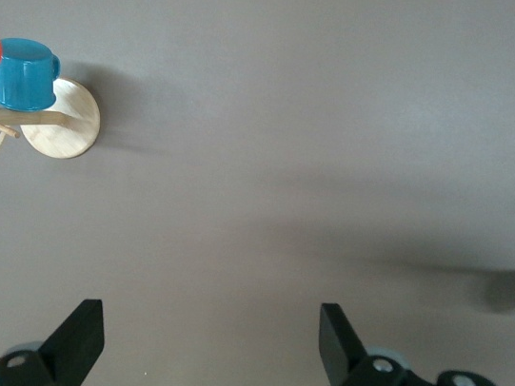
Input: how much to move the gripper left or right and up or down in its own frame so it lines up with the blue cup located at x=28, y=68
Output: left: 24.2 cm / up: 17.8 cm
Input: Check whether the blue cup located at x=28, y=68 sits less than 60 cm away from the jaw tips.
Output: yes
